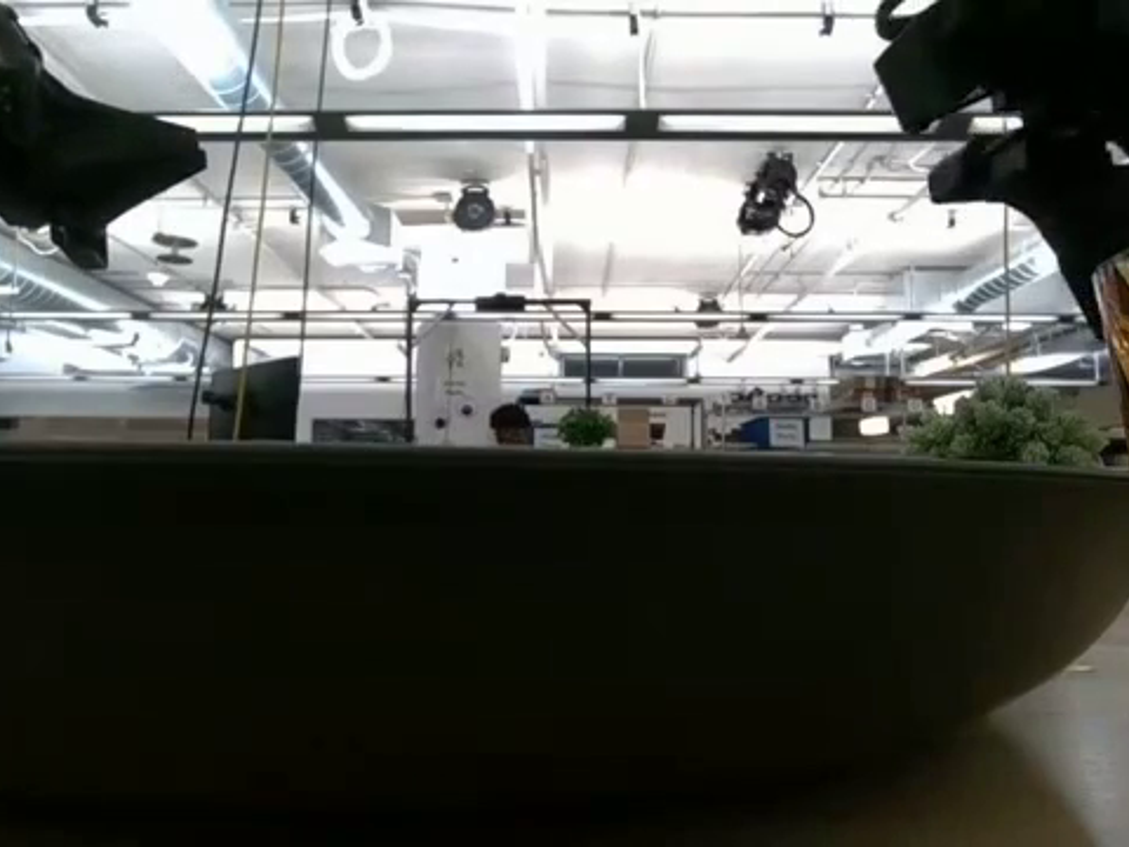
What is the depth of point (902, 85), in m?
0.29
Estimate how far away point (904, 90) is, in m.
0.29
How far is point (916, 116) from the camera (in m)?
0.29
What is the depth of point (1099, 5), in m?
0.25
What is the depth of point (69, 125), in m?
0.39
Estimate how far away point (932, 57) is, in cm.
26.5
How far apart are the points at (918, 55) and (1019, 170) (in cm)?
7.3
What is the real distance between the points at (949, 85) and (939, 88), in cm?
0.4
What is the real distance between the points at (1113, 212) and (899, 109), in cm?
9.7
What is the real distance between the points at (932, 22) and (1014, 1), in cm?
2.7
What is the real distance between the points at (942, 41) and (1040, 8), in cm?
2.9
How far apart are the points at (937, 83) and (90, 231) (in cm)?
43.5
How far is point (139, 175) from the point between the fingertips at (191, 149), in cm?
3.3
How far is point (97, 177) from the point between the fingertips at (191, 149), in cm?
5.5
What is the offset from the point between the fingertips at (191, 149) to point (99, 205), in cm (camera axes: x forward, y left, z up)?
-0.2, 5.0, -3.2
